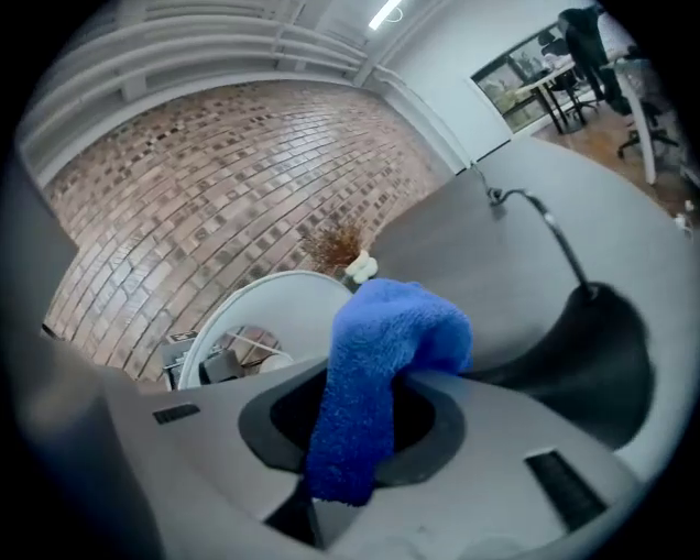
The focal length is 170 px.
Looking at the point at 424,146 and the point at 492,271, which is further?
the point at 424,146

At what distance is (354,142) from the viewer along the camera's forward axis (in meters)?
1.073

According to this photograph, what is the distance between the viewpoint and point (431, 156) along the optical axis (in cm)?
211.2

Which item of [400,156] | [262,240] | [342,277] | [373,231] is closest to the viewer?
[262,240]

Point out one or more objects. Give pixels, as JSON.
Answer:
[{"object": "cloth", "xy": [383, 351]}]

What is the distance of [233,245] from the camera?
51.4cm

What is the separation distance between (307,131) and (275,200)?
0.665 metres

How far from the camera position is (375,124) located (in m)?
1.408

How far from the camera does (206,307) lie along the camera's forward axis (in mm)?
428

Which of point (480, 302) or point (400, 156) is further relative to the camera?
point (400, 156)

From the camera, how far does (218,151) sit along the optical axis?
0.528 meters

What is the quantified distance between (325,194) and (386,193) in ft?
1.703

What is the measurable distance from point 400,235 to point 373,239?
0.277m

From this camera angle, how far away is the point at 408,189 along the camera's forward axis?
1282 mm

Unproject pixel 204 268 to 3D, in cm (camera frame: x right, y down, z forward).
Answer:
(-48.6, -3.5, 44.6)

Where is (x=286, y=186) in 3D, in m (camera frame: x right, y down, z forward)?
(-0.295, -0.435, 0.680)

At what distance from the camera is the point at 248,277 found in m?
0.521

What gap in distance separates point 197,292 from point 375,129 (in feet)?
6.665
